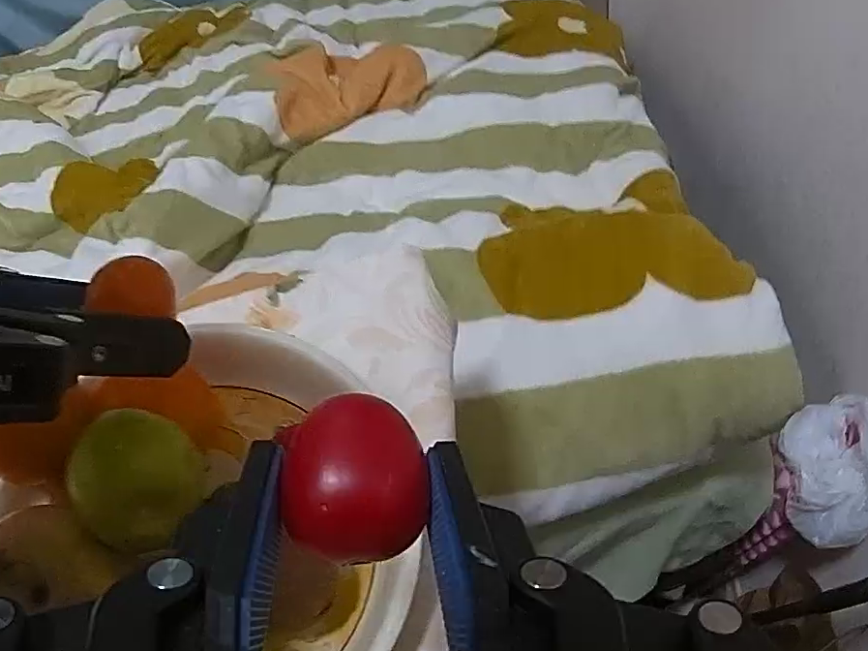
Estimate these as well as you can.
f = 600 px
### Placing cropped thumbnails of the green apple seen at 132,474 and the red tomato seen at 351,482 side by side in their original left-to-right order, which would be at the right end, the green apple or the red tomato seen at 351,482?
the red tomato

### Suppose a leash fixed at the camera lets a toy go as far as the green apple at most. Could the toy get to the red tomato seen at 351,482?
yes

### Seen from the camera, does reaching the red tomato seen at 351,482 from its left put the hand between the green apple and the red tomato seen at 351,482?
yes

